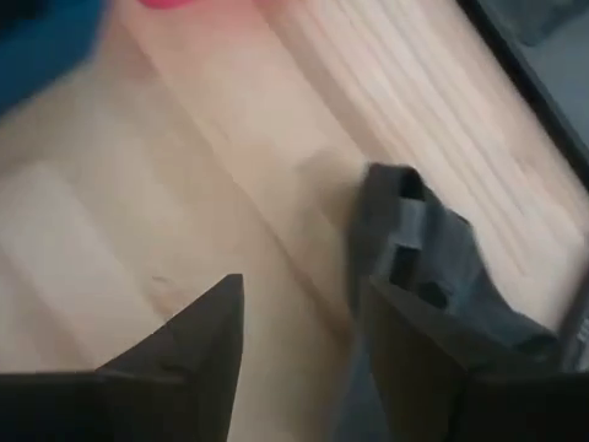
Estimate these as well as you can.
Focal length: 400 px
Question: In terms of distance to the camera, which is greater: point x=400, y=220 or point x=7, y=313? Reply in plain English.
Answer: Comparing point x=400, y=220 with point x=7, y=313, the object at greater depth is point x=400, y=220.

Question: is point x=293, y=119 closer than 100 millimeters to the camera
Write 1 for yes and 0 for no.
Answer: 0

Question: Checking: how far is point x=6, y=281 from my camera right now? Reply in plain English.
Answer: Judging by eye, point x=6, y=281 is 195 millimeters from the camera.

